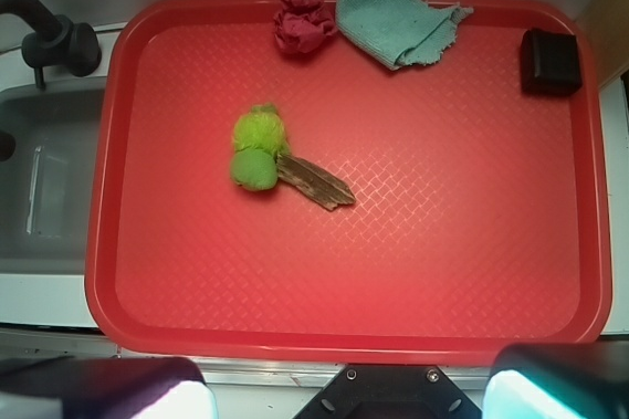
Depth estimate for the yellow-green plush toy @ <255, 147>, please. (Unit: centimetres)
I'd estimate 27.1 cm.

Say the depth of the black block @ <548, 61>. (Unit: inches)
Estimated at 11.0 in.

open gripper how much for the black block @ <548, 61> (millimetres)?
47 mm, roughly.

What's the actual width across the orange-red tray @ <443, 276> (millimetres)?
Best guess: 256 mm.

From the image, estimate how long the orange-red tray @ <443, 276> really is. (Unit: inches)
Around 16.1 in long.

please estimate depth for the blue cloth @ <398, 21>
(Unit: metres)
That's 0.300 m.

